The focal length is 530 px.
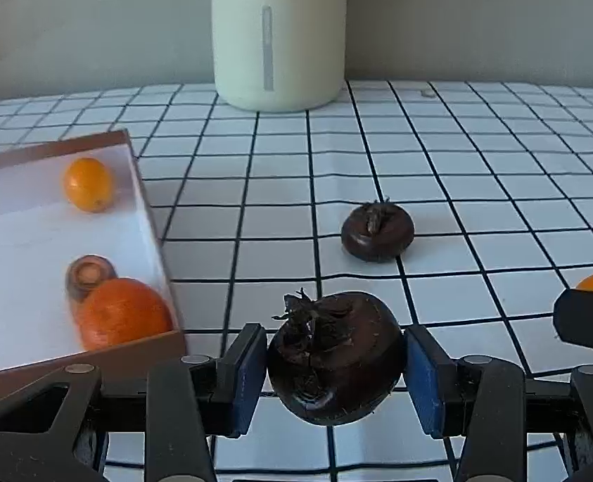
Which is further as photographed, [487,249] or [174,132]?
[174,132]

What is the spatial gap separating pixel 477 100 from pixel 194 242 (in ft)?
1.164

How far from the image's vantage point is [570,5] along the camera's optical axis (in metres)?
0.525

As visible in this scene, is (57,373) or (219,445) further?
(219,445)

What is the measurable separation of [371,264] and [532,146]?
0.753 ft

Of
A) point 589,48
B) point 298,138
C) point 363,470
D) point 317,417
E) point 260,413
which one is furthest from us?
point 589,48

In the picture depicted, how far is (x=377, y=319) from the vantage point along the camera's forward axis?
14.3 centimetres

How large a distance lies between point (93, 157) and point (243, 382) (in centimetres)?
27.6

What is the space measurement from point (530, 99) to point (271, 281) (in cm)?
39.8

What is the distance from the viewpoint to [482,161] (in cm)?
39.8

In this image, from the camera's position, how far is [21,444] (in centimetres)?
6.9

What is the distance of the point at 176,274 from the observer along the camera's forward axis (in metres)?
0.289

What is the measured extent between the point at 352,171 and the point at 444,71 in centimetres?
27.3

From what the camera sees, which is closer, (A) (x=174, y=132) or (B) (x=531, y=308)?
(B) (x=531, y=308)

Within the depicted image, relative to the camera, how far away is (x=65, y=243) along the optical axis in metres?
0.307

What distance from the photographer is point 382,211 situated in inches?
11.46

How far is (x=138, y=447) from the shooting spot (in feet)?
0.628

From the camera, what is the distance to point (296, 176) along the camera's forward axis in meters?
0.382

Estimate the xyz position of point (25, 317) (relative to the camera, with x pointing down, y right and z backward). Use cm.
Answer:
(4.2, -14.4, -25.1)

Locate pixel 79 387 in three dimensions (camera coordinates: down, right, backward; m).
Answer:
(0.028, -0.041, -0.090)

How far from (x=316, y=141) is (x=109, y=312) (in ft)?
0.881

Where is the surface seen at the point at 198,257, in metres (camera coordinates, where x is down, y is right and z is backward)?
(0.010, -0.057, -0.301)

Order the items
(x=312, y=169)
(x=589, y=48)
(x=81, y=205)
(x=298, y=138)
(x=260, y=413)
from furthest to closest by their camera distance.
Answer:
(x=589, y=48) → (x=298, y=138) → (x=312, y=169) → (x=81, y=205) → (x=260, y=413)
